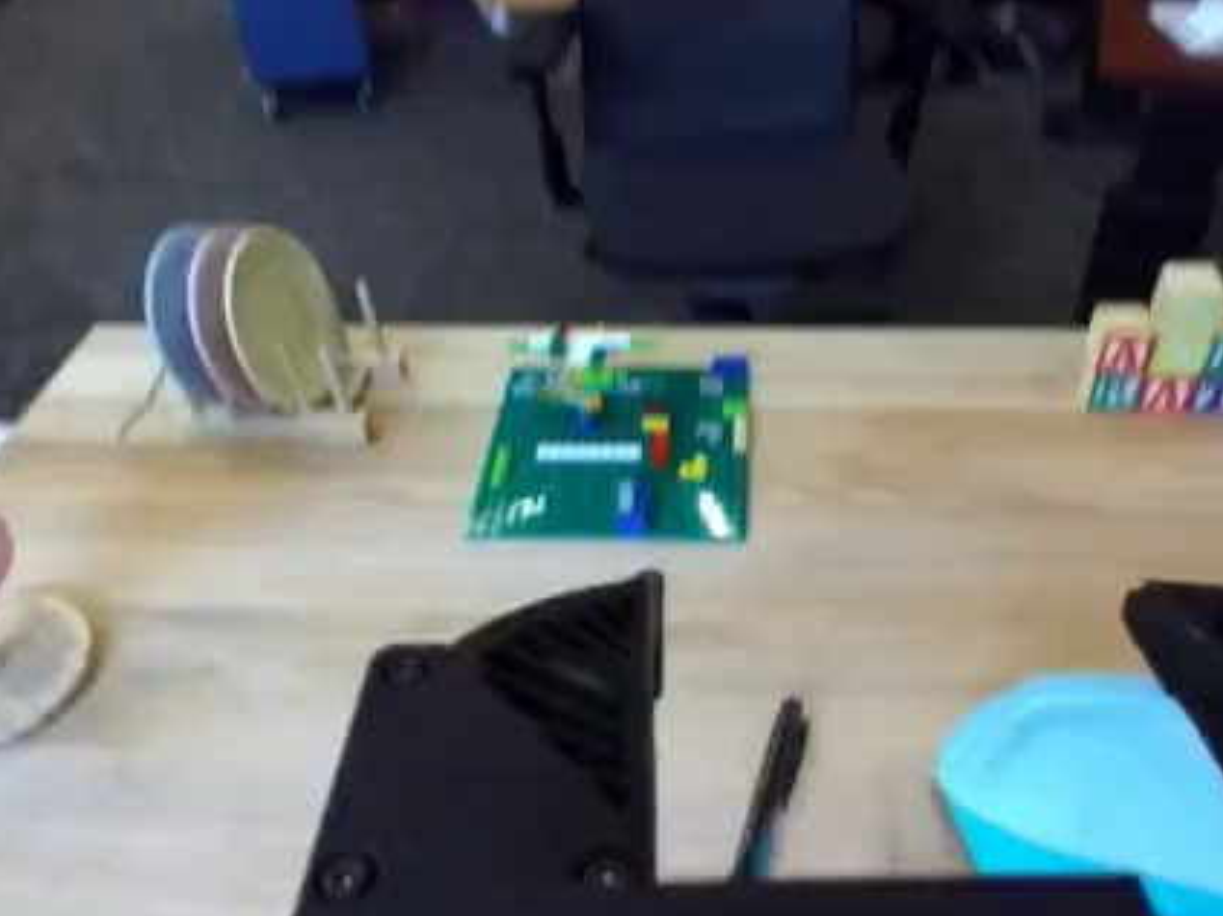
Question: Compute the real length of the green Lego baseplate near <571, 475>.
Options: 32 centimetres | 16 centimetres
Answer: 16 centimetres

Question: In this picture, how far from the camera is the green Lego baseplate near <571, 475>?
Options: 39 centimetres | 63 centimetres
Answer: 63 centimetres

